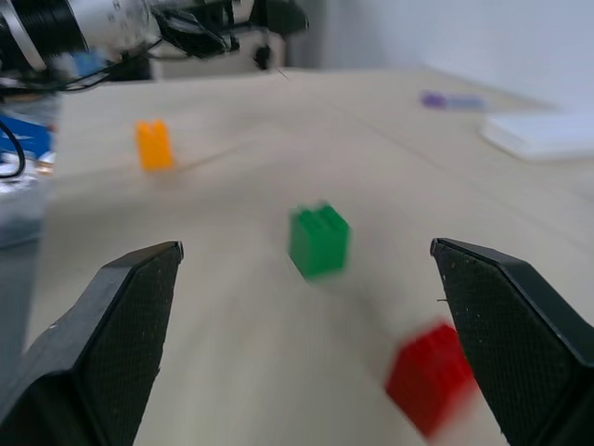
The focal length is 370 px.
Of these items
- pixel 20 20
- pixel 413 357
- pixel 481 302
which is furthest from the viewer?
pixel 20 20

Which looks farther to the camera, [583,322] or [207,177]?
[207,177]

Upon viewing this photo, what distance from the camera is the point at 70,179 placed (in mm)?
353

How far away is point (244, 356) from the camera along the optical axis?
0.199 metres

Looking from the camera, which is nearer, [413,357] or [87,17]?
[413,357]

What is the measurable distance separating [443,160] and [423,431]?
0.332 meters

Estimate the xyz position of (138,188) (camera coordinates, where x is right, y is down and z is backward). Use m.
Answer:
(-0.143, -0.030, -0.347)

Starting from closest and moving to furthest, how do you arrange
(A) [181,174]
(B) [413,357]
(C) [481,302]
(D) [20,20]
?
(C) [481,302]
(B) [413,357]
(D) [20,20]
(A) [181,174]

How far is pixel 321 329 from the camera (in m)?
0.217

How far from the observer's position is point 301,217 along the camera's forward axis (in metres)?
0.248

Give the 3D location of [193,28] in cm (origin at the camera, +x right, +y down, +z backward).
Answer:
(-8.0, -15.9, -30.3)

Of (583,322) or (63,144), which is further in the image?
(63,144)

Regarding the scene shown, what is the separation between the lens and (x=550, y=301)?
0.065m

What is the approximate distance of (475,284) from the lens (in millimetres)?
82

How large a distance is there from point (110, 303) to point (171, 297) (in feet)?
0.097

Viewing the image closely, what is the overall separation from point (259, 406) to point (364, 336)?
0.072 metres

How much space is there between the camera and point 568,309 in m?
0.064

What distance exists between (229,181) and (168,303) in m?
0.280

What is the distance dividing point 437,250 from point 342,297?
14.4 centimetres

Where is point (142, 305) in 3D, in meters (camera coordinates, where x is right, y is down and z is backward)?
(-0.030, 0.017, -0.075)

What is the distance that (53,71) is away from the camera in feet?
1.099

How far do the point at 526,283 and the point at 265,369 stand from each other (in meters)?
0.152

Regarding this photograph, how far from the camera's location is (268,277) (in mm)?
253
